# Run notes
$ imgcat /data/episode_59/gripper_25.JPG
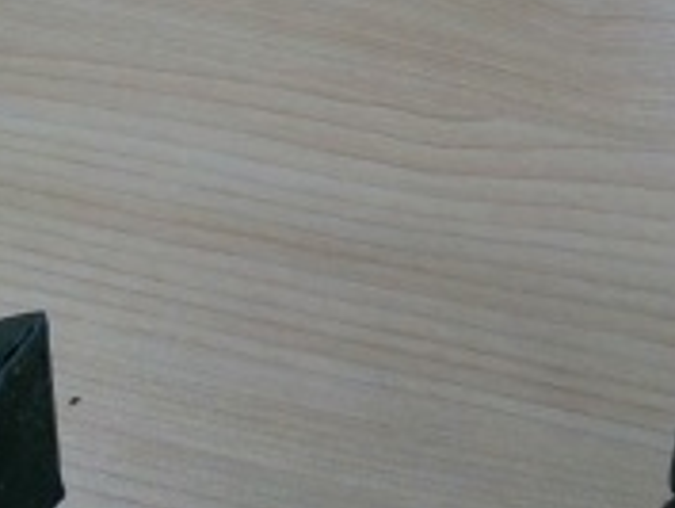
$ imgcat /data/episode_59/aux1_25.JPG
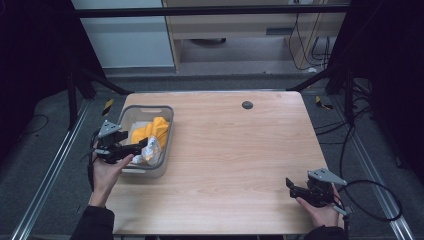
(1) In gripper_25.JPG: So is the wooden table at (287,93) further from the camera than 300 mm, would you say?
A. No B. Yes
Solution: A. No
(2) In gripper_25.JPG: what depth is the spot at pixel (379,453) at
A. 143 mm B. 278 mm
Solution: A. 143 mm
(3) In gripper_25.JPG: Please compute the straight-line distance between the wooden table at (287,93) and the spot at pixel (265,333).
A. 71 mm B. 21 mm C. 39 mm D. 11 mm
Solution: A. 71 mm
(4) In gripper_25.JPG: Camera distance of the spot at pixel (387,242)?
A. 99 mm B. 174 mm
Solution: B. 174 mm
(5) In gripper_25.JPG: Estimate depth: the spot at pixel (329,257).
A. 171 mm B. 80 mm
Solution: A. 171 mm
